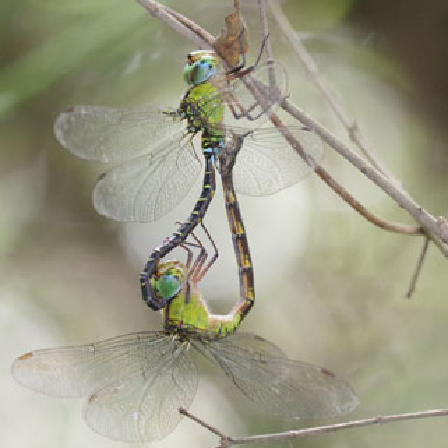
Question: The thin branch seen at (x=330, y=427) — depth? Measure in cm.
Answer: 23.8 centimeters.

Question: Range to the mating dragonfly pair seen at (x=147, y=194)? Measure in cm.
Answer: 29.4 centimeters.

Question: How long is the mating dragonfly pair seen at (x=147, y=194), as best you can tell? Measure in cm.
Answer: 9.8 centimeters.

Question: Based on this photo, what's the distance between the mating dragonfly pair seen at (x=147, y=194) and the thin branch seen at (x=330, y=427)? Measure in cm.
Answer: 8.5 centimeters.

